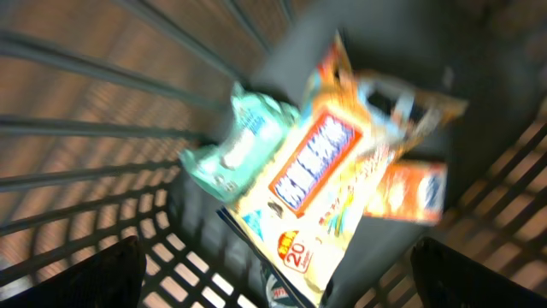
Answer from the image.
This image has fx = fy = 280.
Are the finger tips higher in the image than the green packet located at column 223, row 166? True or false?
false
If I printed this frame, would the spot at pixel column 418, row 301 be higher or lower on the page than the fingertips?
lower
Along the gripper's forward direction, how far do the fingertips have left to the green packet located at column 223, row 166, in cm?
~16.6 cm
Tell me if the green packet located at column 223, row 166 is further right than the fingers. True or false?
false
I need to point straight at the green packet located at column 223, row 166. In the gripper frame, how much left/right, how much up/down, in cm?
left by 5.0 cm, down by 5.7 cm
